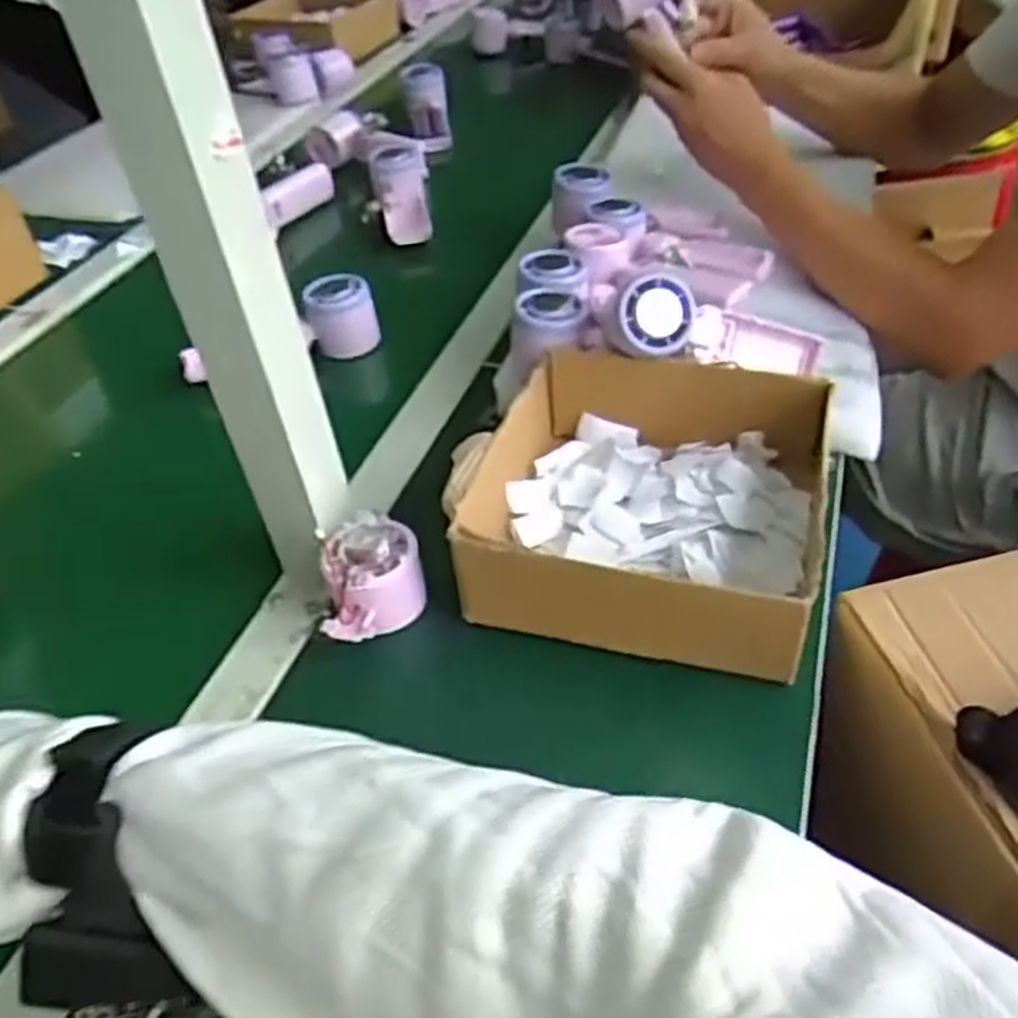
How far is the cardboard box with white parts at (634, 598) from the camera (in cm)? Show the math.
Edge pixels: (455, 506), (823, 574)
Actual span ≈ 23.9 cm
Span in the image = √((823 - 455)² + (574 - 506)²) = 374 px
Focal length ≈ 890 px
Distance = focal length · actual span / span in the image = 890 · 23.9 / 374 = 56.9 cm
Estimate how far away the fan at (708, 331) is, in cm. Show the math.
Edge pixels: (599, 315), (820, 340)
Actual span ≈ 15.9 cm
Span in the image = √((820 - 599)² + (340 - 315)²) = 222 px
Distance = focal length · actual span / span in the image = 890 · 15.9 / 222 = 63.7 cm
